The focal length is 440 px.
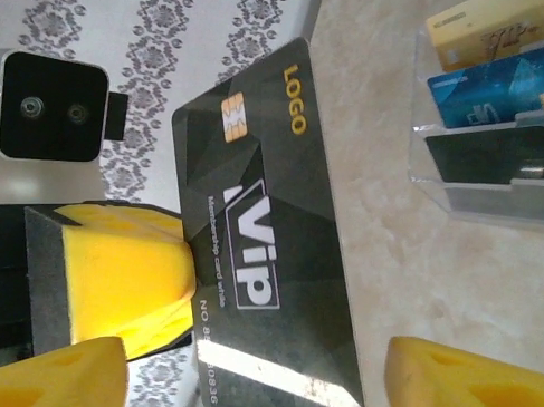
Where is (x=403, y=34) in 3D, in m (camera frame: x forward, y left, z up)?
(0.415, -0.124, 0.161)

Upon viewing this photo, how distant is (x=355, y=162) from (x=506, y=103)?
209mm

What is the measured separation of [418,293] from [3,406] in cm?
30.0

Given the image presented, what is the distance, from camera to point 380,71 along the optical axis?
1.442 feet

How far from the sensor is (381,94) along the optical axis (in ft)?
1.406

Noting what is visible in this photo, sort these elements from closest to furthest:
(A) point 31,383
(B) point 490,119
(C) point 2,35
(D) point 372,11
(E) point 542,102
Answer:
(A) point 31,383, (E) point 542,102, (B) point 490,119, (D) point 372,11, (C) point 2,35

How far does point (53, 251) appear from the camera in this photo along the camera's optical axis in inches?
5.02

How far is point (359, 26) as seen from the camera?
19.65 inches

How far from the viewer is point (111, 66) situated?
1.949 ft

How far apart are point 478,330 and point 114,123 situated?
0.243 m

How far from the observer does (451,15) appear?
260 millimetres

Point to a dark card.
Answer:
(266, 257)

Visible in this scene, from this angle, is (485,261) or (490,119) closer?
(490,119)

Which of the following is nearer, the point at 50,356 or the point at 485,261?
the point at 50,356

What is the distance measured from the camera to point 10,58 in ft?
0.523

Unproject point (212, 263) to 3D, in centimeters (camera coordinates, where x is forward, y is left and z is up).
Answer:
(12.3, 1.7, -1.7)

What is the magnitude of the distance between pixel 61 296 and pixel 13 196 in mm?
79

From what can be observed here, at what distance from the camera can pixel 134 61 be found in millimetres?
604
